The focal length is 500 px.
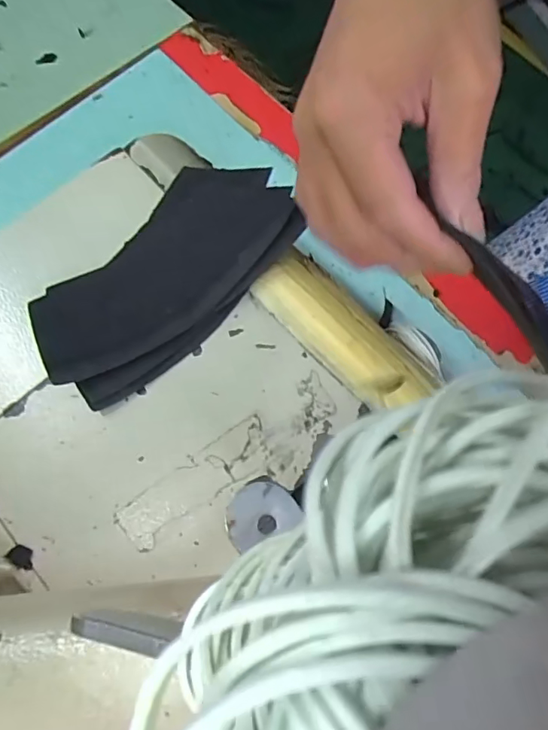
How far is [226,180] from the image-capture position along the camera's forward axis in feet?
0.926

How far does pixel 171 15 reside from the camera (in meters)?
0.540

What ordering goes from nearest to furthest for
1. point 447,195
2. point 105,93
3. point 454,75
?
1. point 454,75
2. point 447,195
3. point 105,93

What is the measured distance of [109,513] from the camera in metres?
0.249

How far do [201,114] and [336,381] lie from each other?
363mm

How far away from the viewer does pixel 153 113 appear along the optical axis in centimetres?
49.8

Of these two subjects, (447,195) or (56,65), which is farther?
(56,65)

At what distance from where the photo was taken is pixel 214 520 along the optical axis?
0.245m

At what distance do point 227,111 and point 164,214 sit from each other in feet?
0.869

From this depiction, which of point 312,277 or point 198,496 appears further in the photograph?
point 312,277

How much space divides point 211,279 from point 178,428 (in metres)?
0.081

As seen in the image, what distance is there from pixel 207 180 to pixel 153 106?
0.893 feet

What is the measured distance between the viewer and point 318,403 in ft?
0.849

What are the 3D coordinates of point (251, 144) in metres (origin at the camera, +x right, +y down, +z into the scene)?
(-0.022, -0.211, 0.482)

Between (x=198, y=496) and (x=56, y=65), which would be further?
(x=56, y=65)

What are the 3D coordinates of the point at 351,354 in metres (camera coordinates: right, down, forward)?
(0.041, -0.005, 0.265)

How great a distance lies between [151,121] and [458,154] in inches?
15.66

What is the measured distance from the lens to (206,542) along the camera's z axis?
0.243 meters

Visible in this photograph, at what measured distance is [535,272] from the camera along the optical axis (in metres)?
0.376

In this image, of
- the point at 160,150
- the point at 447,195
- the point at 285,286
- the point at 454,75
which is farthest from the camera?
the point at 160,150

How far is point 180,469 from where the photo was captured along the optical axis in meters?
0.253

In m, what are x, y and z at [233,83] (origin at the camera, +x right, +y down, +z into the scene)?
(-0.040, -0.277, 0.497)

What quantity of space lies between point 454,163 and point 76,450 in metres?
0.219
